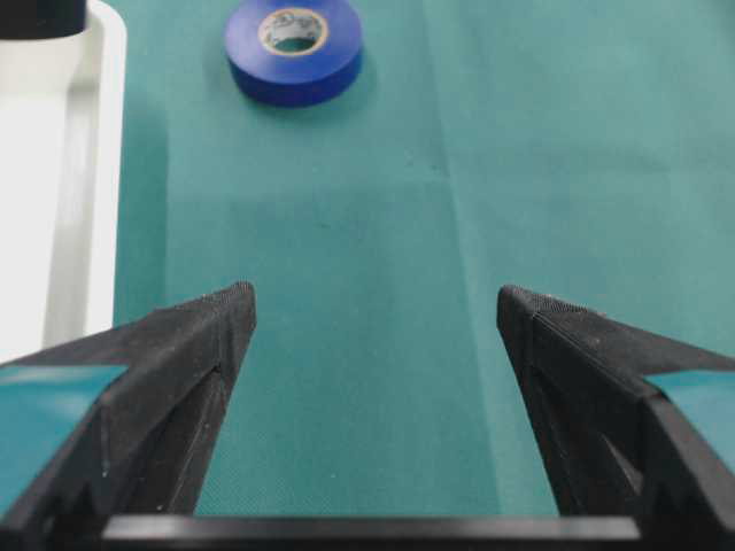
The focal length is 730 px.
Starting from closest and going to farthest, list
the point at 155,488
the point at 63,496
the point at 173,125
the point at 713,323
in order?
the point at 63,496
the point at 155,488
the point at 713,323
the point at 173,125

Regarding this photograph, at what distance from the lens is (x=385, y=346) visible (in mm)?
318

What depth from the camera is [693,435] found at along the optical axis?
85mm

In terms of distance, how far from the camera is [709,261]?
13.32 inches

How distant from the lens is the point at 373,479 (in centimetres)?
28.9

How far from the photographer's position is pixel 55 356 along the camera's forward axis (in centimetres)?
11.2

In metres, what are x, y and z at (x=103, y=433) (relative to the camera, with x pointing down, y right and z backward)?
(0.022, -0.034, -0.100)

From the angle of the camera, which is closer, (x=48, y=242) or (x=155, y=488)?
(x=155, y=488)

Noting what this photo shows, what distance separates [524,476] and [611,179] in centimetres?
15.9

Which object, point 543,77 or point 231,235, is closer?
point 231,235

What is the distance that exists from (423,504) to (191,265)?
5.87 inches

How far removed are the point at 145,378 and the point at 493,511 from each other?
20.6 centimetres

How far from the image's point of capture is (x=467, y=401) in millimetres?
305

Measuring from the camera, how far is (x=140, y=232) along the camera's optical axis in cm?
34.9

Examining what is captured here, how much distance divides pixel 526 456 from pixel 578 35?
249 millimetres

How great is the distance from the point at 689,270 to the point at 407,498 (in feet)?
0.554

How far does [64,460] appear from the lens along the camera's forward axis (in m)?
0.091

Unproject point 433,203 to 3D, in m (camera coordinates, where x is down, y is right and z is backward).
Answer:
(-0.033, 0.038, -0.356)

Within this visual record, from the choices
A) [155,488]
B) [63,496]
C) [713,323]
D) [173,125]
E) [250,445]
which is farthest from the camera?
[173,125]

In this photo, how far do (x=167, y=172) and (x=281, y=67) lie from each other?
0.266 feet

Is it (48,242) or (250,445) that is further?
(48,242)

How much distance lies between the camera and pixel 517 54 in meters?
0.407

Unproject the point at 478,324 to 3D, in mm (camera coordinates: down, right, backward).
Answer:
(24, 54, -323)
